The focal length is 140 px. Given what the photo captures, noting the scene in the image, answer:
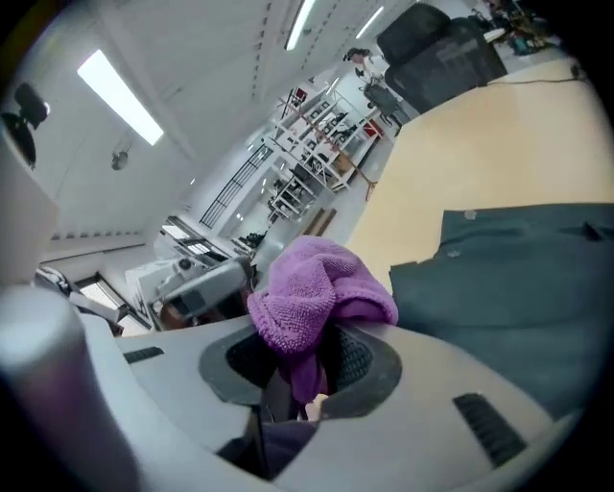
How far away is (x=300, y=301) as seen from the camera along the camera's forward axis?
7.6 centimetres

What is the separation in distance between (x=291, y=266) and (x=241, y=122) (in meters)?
3.648

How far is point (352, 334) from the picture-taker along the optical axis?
64 mm

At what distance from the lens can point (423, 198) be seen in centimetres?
24.7

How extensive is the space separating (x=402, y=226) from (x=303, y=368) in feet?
0.970

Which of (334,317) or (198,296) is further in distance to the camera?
(198,296)

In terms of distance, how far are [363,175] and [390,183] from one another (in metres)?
1.595

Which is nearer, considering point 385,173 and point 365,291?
point 365,291

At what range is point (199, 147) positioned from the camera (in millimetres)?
2031

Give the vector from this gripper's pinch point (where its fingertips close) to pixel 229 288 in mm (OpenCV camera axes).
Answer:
(-62, -11, 16)

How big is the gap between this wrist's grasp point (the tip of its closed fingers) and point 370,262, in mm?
227

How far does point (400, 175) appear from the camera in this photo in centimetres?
35.5

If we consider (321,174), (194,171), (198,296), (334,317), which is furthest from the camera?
(321,174)

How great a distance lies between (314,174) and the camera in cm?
325.6

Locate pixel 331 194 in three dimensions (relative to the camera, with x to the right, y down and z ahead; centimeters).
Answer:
(66.7, -118.8, 341.9)

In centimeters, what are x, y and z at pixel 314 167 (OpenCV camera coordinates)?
(23.2, -175.0, 314.3)

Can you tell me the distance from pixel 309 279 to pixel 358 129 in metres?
4.147

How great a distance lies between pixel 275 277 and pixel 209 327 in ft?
0.163

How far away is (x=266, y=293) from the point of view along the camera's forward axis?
8.9cm

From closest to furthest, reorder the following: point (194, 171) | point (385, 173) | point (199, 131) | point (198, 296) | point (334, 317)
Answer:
point (334, 317), point (198, 296), point (385, 173), point (199, 131), point (194, 171)

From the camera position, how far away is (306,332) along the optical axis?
0.071 meters

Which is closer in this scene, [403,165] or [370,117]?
[403,165]

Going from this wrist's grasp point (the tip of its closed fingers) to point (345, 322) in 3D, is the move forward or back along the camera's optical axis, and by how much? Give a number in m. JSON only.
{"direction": "back", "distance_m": 0.030}

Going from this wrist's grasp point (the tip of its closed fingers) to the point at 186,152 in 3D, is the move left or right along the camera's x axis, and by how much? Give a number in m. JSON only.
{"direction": "left", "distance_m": 1.980}

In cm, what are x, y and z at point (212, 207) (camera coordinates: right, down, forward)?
(-253.9, -99.9, 357.9)

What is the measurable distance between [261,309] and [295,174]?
4235 mm

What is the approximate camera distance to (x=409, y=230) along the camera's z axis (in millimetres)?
243
